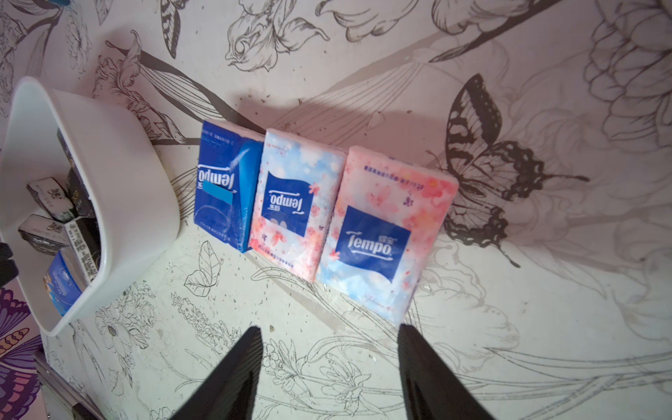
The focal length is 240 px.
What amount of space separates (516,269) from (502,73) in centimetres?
8.9

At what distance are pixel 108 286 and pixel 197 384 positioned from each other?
0.140 meters

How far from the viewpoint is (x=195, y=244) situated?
0.745 ft

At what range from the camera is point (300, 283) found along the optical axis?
0.180m

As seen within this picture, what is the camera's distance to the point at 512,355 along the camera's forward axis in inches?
4.93

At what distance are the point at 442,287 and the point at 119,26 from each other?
13.69 inches

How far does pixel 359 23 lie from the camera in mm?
133

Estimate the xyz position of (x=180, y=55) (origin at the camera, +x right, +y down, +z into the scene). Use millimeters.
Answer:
(-125, -117, 197)

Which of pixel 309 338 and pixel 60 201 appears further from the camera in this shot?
pixel 60 201

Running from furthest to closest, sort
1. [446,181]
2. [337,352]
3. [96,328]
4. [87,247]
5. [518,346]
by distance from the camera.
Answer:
[96,328] → [87,247] → [337,352] → [518,346] → [446,181]

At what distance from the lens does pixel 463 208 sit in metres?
0.125

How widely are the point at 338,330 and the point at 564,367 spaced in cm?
12.3

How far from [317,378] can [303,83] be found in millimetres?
204

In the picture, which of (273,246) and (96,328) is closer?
(273,246)

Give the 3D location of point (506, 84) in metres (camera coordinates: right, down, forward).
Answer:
(0.082, -0.053, 0.109)

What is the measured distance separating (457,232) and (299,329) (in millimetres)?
136

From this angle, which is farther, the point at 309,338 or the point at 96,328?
the point at 96,328

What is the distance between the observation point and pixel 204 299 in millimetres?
234

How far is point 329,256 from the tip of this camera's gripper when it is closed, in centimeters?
4.3

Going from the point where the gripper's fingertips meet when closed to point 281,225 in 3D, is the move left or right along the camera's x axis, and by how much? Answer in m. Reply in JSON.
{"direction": "left", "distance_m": 0.030}

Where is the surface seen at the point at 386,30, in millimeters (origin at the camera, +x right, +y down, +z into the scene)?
(30, -88, 127)

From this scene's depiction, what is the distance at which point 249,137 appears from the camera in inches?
5.72

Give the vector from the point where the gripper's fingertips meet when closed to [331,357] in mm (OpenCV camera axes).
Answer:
(0, 55, 82)

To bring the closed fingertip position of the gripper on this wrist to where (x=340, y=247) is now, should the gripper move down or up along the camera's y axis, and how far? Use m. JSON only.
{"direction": "up", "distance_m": 0.030}

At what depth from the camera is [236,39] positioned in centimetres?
17.0

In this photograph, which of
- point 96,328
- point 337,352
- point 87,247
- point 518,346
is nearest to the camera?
point 518,346

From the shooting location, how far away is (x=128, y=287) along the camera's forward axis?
29.9cm
